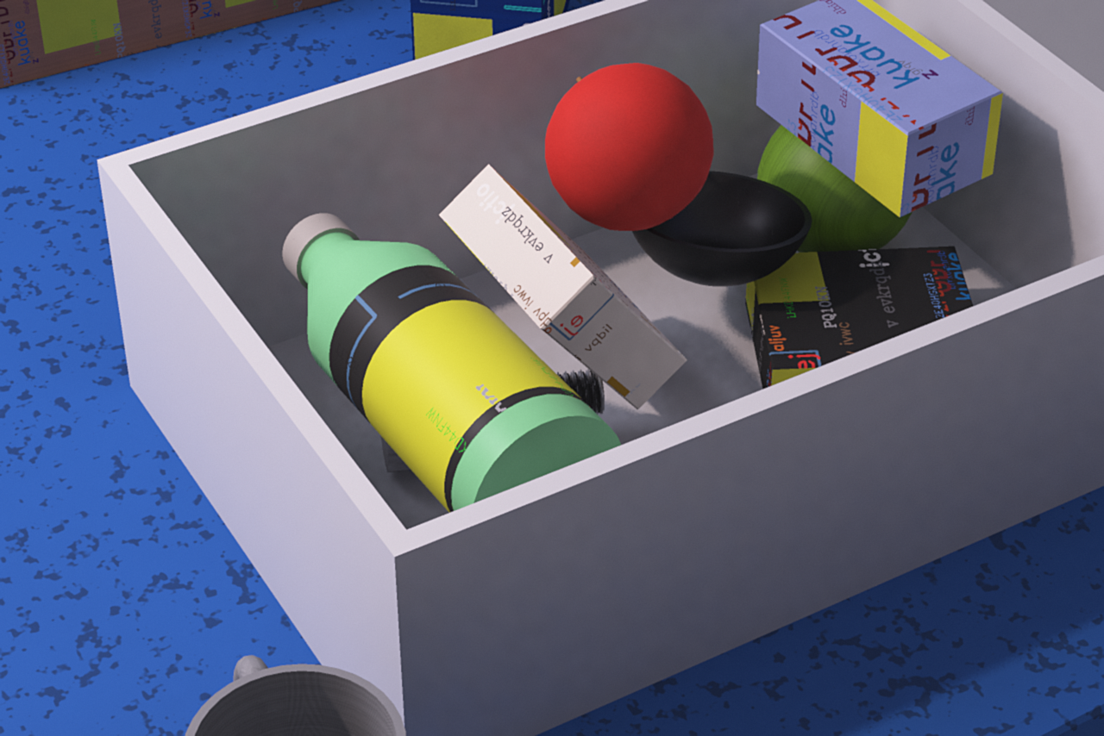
> How far does the camera sit from the surface at (597, 229), in cm?
The range from the camera to the surface at (597, 229) is 115.3 centimeters.
> Do you think the surface at (1057, 226) or the bottle at (435, 366) is closer to the camera?
Comparing how far the surface at (1057, 226) and the bottle at (435, 366) are from the camera, the nearer is the bottle at (435, 366).
> please estimate depth for the surface at (965, 313)
[cm]
The z-distance from the camera to the surface at (965, 313) is 92.2 centimeters.
